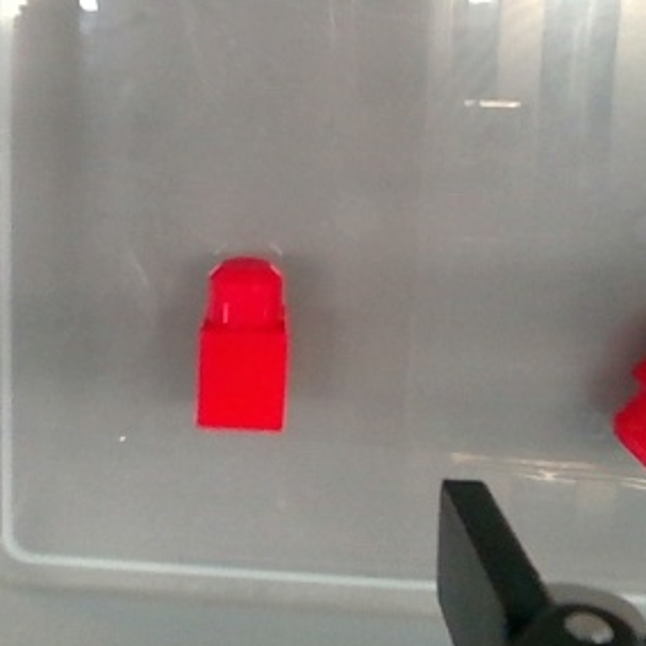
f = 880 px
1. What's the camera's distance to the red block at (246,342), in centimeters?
29.3 cm.
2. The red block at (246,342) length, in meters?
0.062 m.
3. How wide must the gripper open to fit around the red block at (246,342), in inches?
1.2 in.
